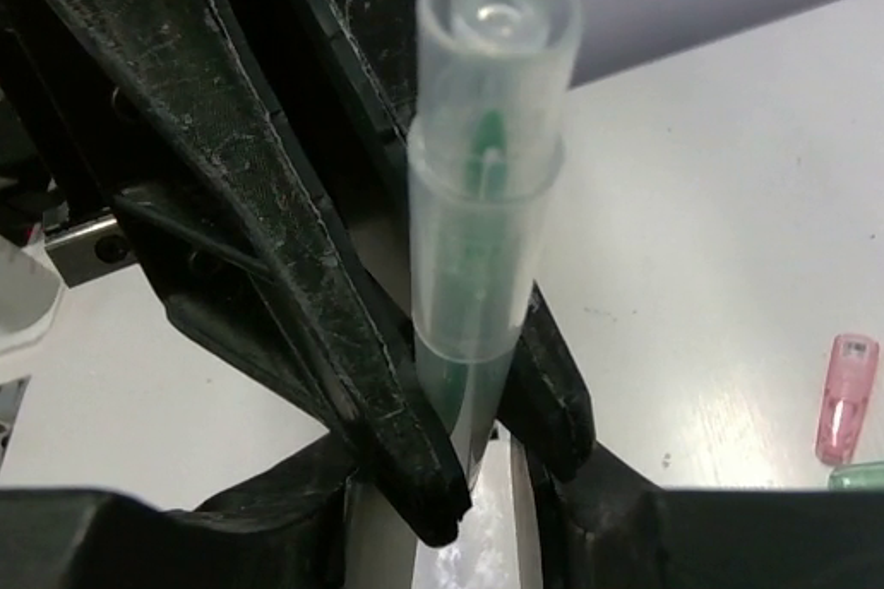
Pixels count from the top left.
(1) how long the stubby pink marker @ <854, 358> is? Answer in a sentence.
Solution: I'd put the stubby pink marker @ <854, 358> at 8.5 cm.
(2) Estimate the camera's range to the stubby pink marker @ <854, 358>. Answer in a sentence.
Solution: Its depth is about 41.9 cm.
